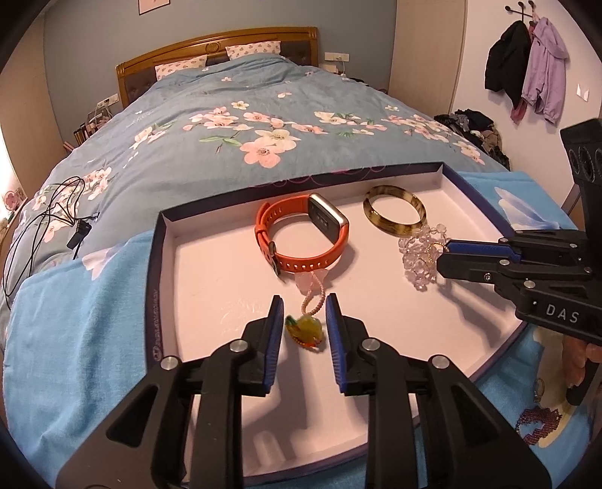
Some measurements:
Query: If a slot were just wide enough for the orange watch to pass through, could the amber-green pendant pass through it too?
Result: yes
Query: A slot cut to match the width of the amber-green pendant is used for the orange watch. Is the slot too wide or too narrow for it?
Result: too narrow
